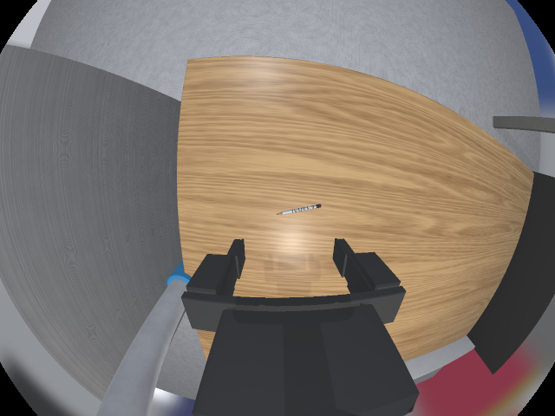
Question: whats closer to the camera the spot at x=169, y=192 or the spot at x=125, y=312
Answer: the spot at x=125, y=312

Question: How far do you reckon the spot at x=169, y=192 is from the pencil at x=300, y=209?
Answer: approx. 64.7cm

Question: Quick check: how far is the spot at x=372, y=149 from the spot at x=402, y=94?
Answer: approx. 16.3cm

Question: Say whether the pencil at x=300, y=209 is located less than 67cm from the camera that shot this.
Answer: yes

Question: Using depth, how far is the spot at x=465, y=214 from the spot at x=146, y=209?
Answer: approx. 108.1cm

Question: What distance separates the spot at x=129, y=333 from the camera?
Answer: approx. 44.5cm

